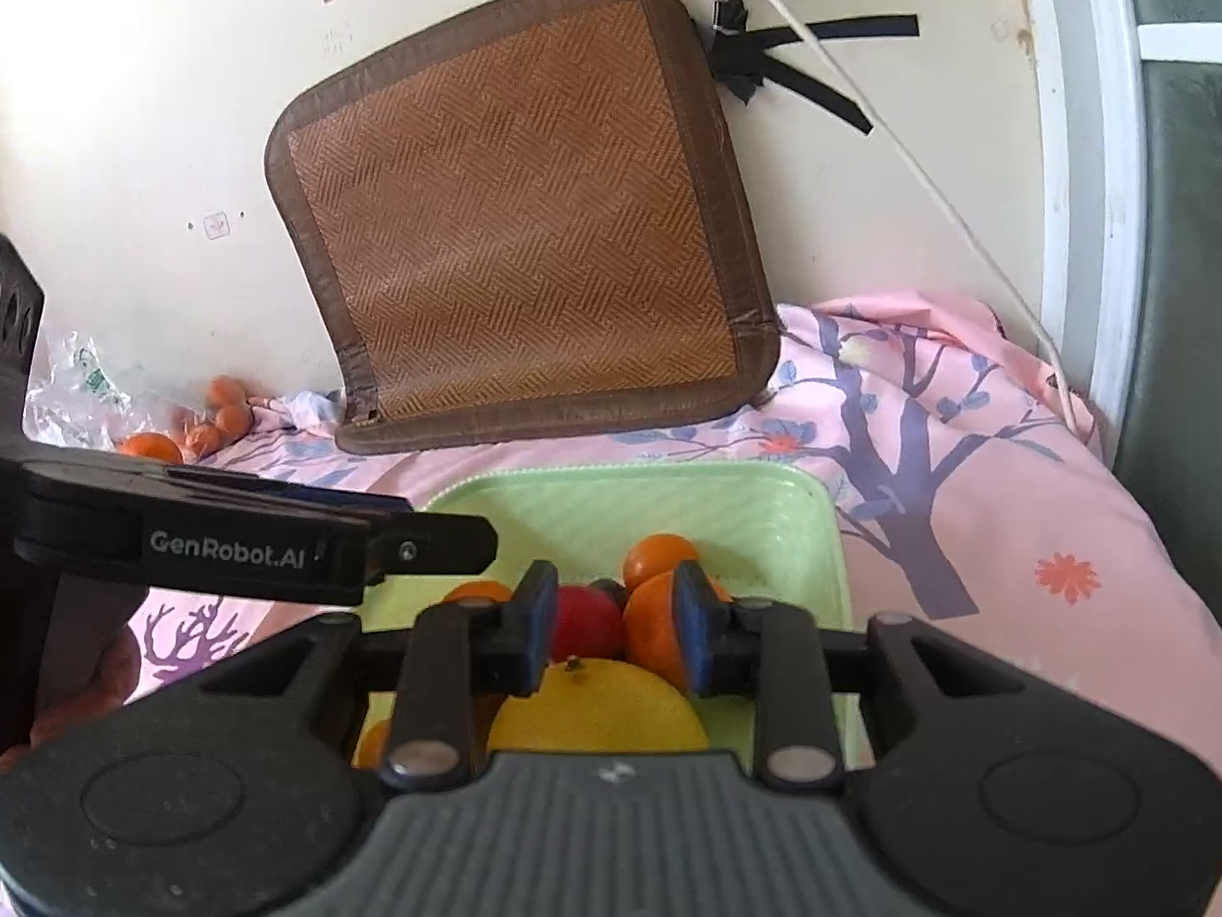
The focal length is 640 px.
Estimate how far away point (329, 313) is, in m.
0.549
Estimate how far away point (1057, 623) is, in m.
0.203
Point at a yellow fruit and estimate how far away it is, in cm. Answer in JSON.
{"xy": [590, 704], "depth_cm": 15.6}
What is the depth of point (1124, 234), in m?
0.314
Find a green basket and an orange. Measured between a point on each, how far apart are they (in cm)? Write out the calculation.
Green basket: pixel (762, 522), depth: about 25.4 cm
Orange: pixel (657, 553), depth: about 25.3 cm
Difference in the image plane: about 4.4 cm
Depth difference = 25.4 - 25.3 = 0.1 cm
Distance = sqrt(difference in the image plane^2 + depth difference^2) = sqrt(4.4^2 + 0.1^2) = 4.4 cm
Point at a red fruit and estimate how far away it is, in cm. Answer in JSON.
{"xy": [590, 626], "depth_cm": 21.5}
